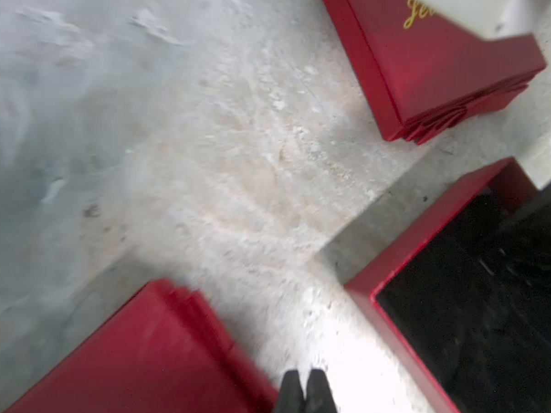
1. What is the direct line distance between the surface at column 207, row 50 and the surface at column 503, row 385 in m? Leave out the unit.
0.189
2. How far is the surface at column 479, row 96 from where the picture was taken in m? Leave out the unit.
0.136
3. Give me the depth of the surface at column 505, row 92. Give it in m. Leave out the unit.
0.140
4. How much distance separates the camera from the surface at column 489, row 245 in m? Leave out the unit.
0.127
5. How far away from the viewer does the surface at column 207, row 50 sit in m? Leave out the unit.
0.150
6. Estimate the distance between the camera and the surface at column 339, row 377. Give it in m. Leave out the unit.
0.132
